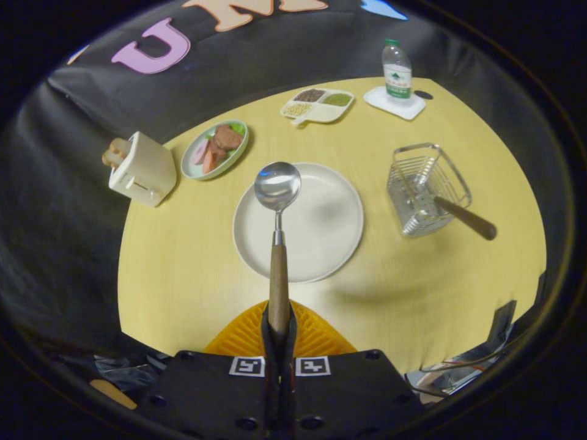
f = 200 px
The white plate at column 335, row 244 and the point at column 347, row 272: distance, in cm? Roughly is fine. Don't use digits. Five centimetres
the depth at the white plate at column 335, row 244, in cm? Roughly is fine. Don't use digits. Twenty-nine centimetres
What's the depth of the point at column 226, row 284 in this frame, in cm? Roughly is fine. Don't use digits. Thirty-two centimetres
